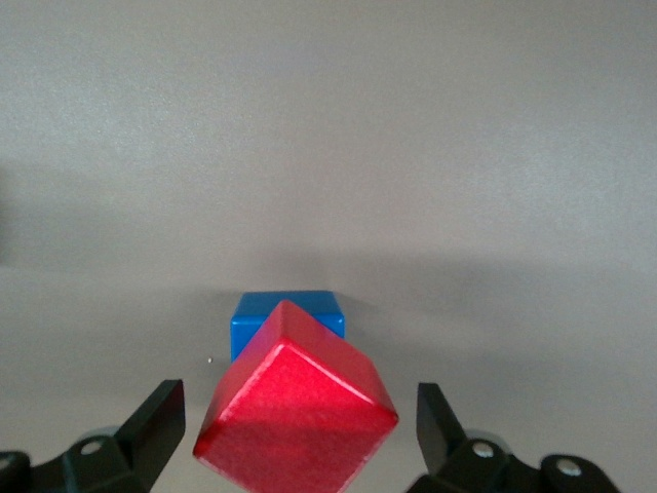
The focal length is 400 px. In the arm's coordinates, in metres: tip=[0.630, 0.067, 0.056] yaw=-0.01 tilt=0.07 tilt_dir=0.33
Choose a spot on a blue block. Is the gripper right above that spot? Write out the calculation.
Blue block: pixel (254, 308)
Where the gripper would land: (304, 392)
Offset right in the image ≈ -0.022 m
Offset up in the image ≈ 0.030 m
Image right, in the arm's axes = (cos(yaw), sin(yaw)) = (cos(-0.01), sin(-0.01)) = (1.000, -0.010)
Image up, in the arm's axes = (-sin(yaw), cos(yaw)) = (0.010, 1.000)
Move = offset right * image right + offset up * image up = -0.022 * (1.000, -0.010) + 0.030 * (0.010, 1.000) = (-0.022, 0.030) m
Goal = tip + move = (0.630, 0.067) + (-0.022, 0.030) = (0.608, 0.097) m
Length of the move = sqrt((-0.022)^2 + 0.030^2) = 0.037 m
Lined up (within 0.02 m)? 0.037 >= 0.02, so no
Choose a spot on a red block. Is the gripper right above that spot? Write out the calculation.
Red block: pixel (302, 413)
Where the gripper would land: (304, 392)
Offset right in the image ≈ -0.001 m
Offset up in the image ≈ 0.012 m, after correcting for the viewing angle (in raw pixels, the point is below the landing spot)
Image right, in the arm's axes = (cos(yaw), sin(yaw)) = (cos(-0.01), sin(-0.01)) = (1.000, -0.010)
Image up, in the arm's axes = (-sin(yaw), cos(yaw)) = (0.010, 1.000)
Move = offset right * image right + offset up * image up = -0.001 * (1.000, -0.010) + 0.012 * (0.010, 1.000) = (-0.001, 0.012) m
Goal = tip + move = (0.630, 0.067) + (-0.001, 0.012) = (0.629, 0.079) m
Length of the move = sqrt((-0.001)^2 + 0.012^2) = 0.012 m
Lined up (within 0.02 m)? 0.012 < 0.02, so yes
